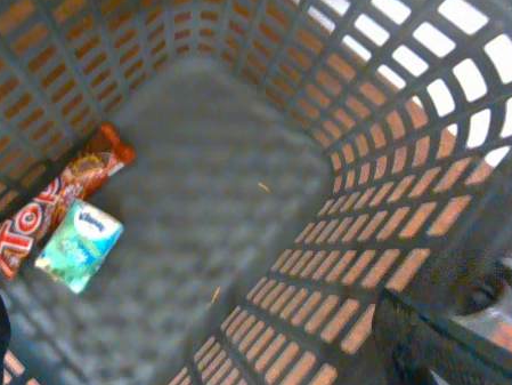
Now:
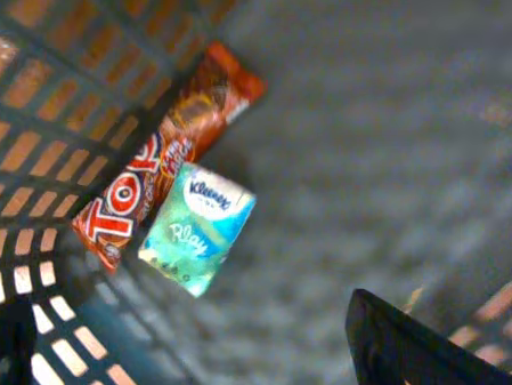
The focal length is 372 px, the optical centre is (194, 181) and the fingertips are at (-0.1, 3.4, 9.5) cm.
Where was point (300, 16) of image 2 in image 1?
[162, 115]
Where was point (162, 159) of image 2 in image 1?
[60, 196]
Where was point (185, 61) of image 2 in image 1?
[84, 132]
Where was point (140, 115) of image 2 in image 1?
[48, 164]
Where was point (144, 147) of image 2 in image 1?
[48, 186]
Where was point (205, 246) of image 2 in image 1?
[86, 256]
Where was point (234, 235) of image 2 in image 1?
[106, 250]
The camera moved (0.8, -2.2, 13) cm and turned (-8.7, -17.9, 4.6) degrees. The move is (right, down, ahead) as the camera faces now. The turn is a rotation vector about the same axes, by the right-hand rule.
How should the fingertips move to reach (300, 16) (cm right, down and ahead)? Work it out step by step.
Match in image 1: (162, 115)
Lens distortion: small
Corrected for the turn = (162, 115) rotated by (8.7, 17.9, -4.6) degrees = (273, 50)
Parallax in y = 50 − 16 = 34 px
Pixels from centre = 50 − 181 = -131 px
Depth = (focal length × move down − pixels from centre × move ahead) / parallax = (372 × (-2.2) − (-131) × 13) / 34 = (-818.4 − (-1703)) / 34 = 884.6 / 34 = 26.0 cm
Right of the camera ≈ 7.5 cm
Down from the camera ≈ -11.6 cm
Offset = (right, down, depth) − fingertips = (7.5, -11.6, 26.0) − (-0.1, 3.4, 9.5) = (7.6, -15.0, 16.5) cm
Between the fingers? no
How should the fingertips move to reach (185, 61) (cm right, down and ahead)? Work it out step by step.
Match in image 1: (84, 132)
Lens distortion: small
Corrected for the turn = (84, 132) rotated by (8.7, 17.9, -4.6) degrees = (196, 80)
Parallax in y = 80 − 61 = 19 px
Pixels from centre = 80 − 181 = -101 px
Depth = (focal length × move down − pixels from centre × move ahead) / parallax = (372 × (-2.2) − (-101) × 13) / 19 = (-818.4 − (-1313)) / 19 = 494.6 / 19 = 26.0 cm
Right of the camera = (x − centre x) × depth / focal length = (185 − 194) × 26.0 / 372 = -0.6 cm
Down from the camera = (y − centre y) × depth / focal length = (61 − 181) × 26.0 / 372 = -8.4 cm
Offset = (right, down, depth) − fingertips = (-0.6, -8.4, 26.0) − (-0.1, 3.4, 9.5) = (-0.5, -11.8, 16.5) cm
Between the fingers? no
